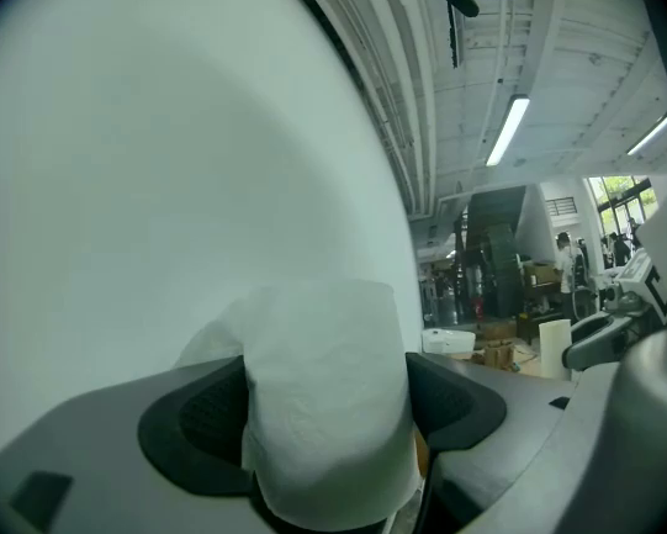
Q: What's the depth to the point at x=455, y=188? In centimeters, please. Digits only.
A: 342.7
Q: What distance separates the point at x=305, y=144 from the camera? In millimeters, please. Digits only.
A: 230
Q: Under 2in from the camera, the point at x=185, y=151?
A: no
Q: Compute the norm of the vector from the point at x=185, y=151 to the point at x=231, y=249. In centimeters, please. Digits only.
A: 7.5
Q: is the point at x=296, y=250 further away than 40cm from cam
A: no
